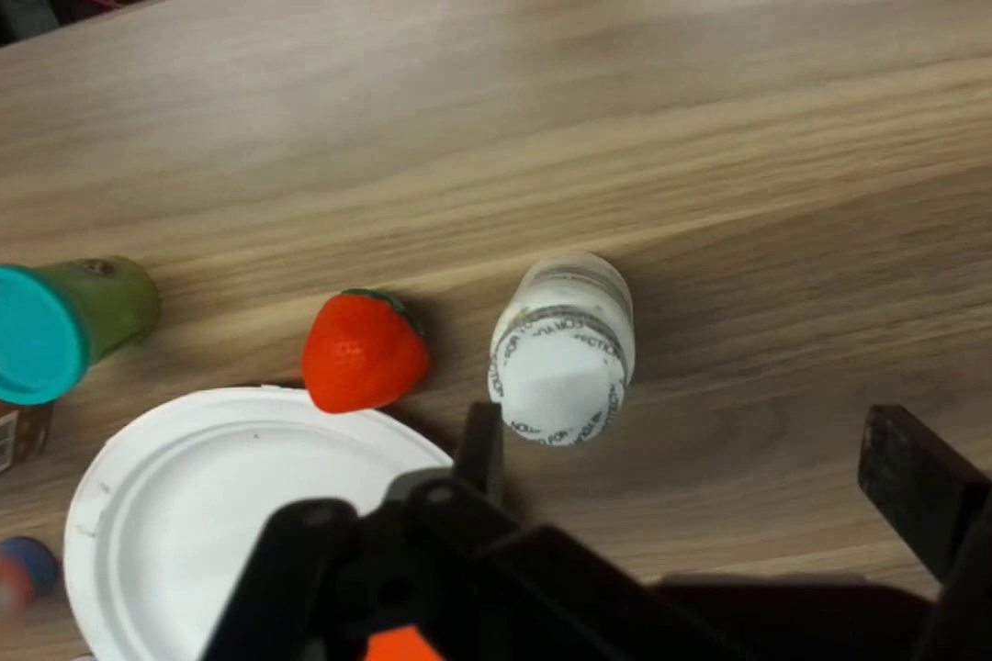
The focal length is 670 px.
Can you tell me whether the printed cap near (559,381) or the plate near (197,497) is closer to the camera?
the printed cap

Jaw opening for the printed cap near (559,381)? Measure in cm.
about 3.9 cm

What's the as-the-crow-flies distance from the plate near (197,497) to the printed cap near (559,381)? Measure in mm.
about 218 mm

